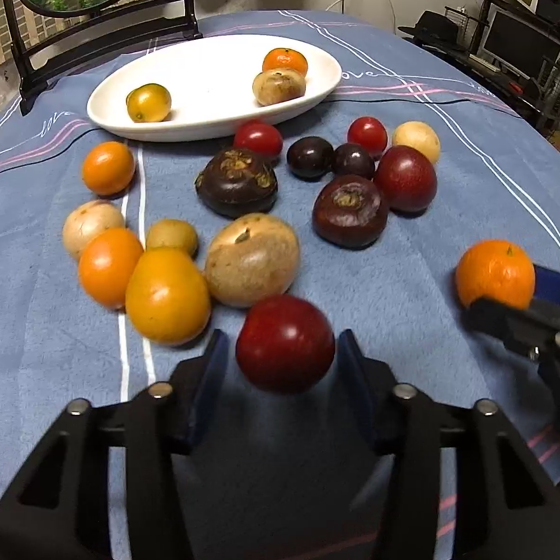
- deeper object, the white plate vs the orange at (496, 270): the white plate
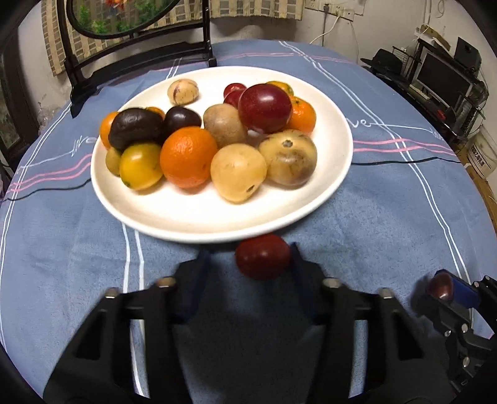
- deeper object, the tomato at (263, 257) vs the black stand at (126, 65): the black stand
